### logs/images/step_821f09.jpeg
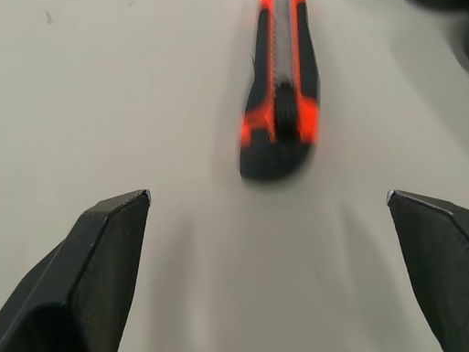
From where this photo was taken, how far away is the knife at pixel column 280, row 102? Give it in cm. 16.6
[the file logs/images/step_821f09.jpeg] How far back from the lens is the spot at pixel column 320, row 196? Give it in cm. 16.1
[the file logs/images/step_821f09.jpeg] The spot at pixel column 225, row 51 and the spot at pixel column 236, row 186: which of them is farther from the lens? spot at pixel column 225, row 51
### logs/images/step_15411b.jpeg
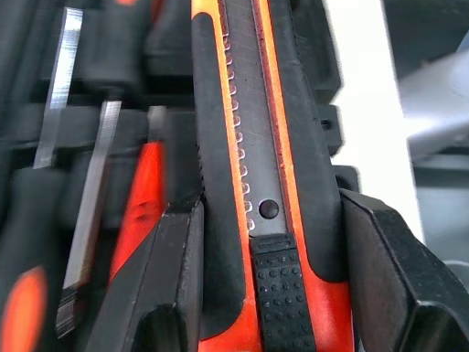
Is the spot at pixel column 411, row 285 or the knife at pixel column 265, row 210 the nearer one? spot at pixel column 411, row 285
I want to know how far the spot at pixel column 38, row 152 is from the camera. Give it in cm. 15.0
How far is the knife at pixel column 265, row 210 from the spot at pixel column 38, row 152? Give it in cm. 10.6
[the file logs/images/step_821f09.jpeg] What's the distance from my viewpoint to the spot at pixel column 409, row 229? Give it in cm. 9.2
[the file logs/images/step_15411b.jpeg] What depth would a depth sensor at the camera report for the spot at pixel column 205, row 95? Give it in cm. 11.1
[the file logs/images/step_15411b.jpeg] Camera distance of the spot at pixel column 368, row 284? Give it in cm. 7.4
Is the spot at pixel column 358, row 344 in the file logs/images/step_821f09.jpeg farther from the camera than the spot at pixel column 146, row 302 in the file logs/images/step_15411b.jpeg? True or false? true
